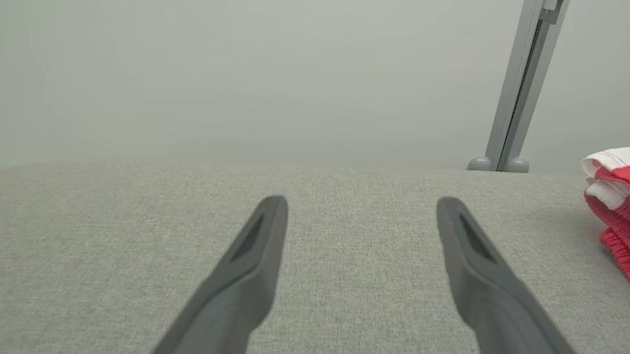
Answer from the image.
Depth order question: does the spot at pixel 59,173 come after the spot at pixel 369,64 going away from the camera? no
Any idea how far the spot at pixel 369,64 is from the spot at pixel 532,336? Report lengths in millimetres. roughly 585 millimeters
Depth reading at the spot at pixel 421,282? Report lengths in millimetres. roughly 231 millimeters
Of the spot at pixel 532,336 and the spot at pixel 14,233, which is a longer way from the camera? the spot at pixel 14,233
Am I right that the spot at pixel 604,185 is closer to the camera than the spot at pixel 243,189, or not? yes
What's the distance between the spot at pixel 604,185 and the spot at pixel 243,189? Report lengths in millimetres. roughly 275 millimeters
How far apart are the spot at pixel 59,173 and the spot at pixel 421,282 in real space, point to point? Report lengths in millimetres. roughly 342 millimeters
